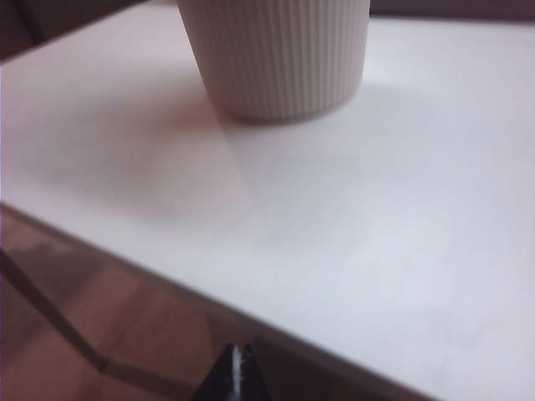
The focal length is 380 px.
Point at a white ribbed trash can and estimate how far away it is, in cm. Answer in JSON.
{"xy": [276, 58], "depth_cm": 35.9}
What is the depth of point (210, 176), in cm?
35.6
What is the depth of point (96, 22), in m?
0.82
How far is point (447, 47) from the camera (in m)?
0.50
